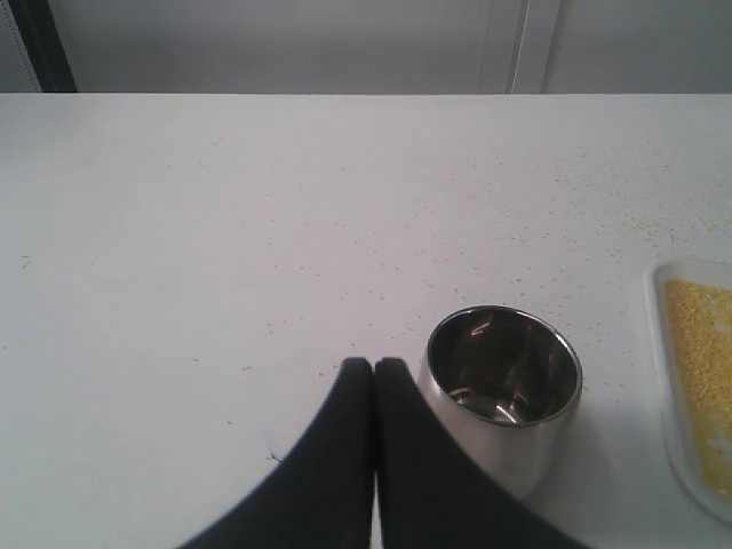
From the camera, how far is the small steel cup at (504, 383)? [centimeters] 28.9 cm
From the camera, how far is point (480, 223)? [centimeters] 45.1 cm
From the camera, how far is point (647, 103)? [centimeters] 64.9 cm
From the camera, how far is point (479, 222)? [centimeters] 45.2 cm
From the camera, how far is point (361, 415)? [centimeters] 9.1 cm
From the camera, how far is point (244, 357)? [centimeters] 33.5 cm
